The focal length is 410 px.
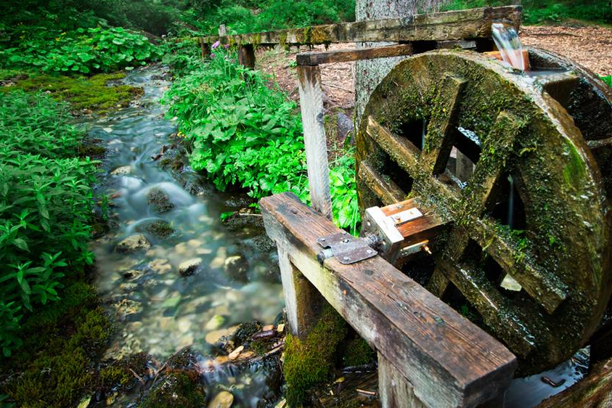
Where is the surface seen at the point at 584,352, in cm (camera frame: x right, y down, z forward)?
(217, 116, 311)

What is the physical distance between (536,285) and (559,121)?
77 cm

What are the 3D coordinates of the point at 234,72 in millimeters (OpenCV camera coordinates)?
(-1364, -2505, 7976)

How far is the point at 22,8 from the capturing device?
43.8 ft

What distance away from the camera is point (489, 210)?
2.16 m

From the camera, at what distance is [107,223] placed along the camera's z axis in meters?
5.68

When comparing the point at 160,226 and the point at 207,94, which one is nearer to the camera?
the point at 160,226

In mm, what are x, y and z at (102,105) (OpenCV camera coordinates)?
(-4526, -2198, 9489)

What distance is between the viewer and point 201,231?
5599 mm

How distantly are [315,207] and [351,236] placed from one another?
103cm

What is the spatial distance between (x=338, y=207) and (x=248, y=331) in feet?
5.62

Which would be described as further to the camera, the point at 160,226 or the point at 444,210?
the point at 160,226

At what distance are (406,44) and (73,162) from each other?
14.3 feet

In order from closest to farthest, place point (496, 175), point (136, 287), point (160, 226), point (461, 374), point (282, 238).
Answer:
1. point (461, 374)
2. point (496, 175)
3. point (282, 238)
4. point (136, 287)
5. point (160, 226)

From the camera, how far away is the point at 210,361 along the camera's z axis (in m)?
3.56

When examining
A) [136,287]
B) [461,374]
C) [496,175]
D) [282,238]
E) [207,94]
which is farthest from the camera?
[207,94]

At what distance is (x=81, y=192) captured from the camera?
598cm

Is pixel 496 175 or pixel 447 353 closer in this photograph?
pixel 447 353

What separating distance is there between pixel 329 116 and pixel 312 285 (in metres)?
3.99

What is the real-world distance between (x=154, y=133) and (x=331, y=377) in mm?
6625

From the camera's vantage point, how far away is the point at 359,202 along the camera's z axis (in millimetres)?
3437

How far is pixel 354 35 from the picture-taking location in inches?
122

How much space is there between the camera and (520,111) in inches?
74.6
